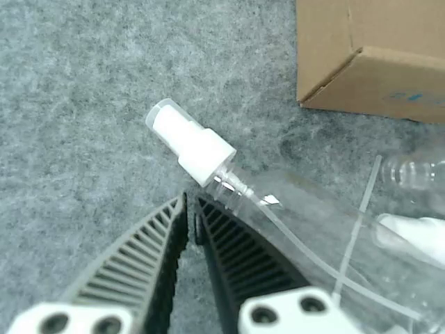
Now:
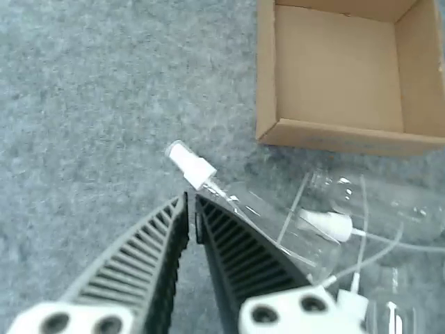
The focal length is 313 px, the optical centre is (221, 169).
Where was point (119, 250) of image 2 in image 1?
on the gripper
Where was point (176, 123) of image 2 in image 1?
[164, 74]
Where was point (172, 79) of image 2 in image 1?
[159, 3]
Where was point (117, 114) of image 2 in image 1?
[63, 57]
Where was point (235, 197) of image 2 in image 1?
[266, 199]
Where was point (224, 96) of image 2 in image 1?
[243, 32]
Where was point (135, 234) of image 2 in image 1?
on the gripper
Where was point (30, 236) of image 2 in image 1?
out of view
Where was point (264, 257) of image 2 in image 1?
on the gripper
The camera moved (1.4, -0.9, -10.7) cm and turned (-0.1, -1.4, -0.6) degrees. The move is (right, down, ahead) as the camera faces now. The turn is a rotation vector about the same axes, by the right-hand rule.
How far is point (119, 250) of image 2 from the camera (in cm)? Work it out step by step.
In image 1: it moves with the camera, so can't triangulate
Estimated depth ≈ 9.8 cm
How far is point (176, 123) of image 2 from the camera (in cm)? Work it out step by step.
In image 1: (164, 74)
Lens distortion: small
Without the rotation = (164, 74) rotated by (0.1, 1.4, 0.6) degrees = (173, 73)
Disparity in y = 73 − 123 = -50 px
Pixels from centre = 73 − 169 = -96 px
Depth = (focal length × move down − pixels from centre × move ahead) / disparity = (313 × (-0.9) − (-96) × (-10.7)) / (-50) = (-281.7 − 1027.2) / (-50) = -1308.9 / (-50) = 26.2 cm
